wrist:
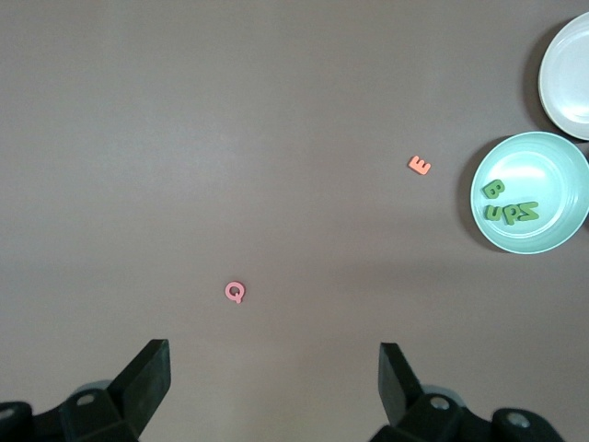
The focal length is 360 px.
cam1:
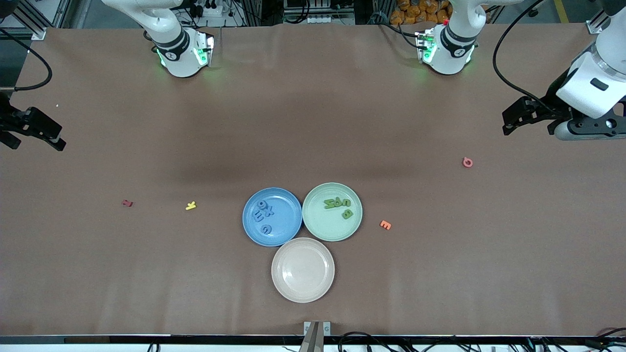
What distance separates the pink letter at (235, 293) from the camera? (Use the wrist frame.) roughly 62.3 centimeters
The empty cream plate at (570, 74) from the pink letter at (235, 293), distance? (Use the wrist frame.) roughly 66.0 centimeters
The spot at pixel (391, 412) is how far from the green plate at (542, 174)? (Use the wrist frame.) roughly 61.4 centimeters
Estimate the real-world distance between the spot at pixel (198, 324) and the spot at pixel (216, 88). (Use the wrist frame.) roughly 40.6 centimeters
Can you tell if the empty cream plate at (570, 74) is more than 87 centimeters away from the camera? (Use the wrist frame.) no
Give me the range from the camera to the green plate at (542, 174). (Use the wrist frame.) roughly 59.1 centimeters
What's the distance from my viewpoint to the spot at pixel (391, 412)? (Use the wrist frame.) roughly 12.9 centimeters
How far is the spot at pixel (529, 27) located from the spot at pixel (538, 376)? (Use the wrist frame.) roughly 60.0 centimeters
